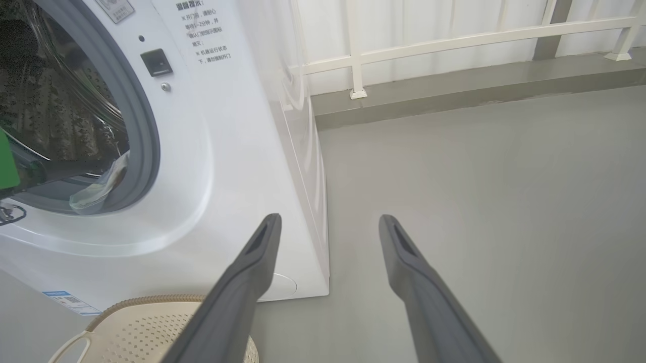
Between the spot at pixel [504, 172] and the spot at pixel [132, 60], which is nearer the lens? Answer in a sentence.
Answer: Of the spot at pixel [132, 60] and the spot at pixel [504, 172], the camera is closer to the spot at pixel [132, 60].
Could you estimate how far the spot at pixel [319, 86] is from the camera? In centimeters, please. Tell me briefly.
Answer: The spot at pixel [319, 86] sits 100.2 cm from the camera.
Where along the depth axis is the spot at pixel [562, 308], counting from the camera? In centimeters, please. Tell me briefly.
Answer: The depth of the spot at pixel [562, 308] is 38.2 cm.
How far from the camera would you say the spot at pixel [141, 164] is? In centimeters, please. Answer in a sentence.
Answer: Measured from the camera, the spot at pixel [141, 164] is 27.8 cm away.
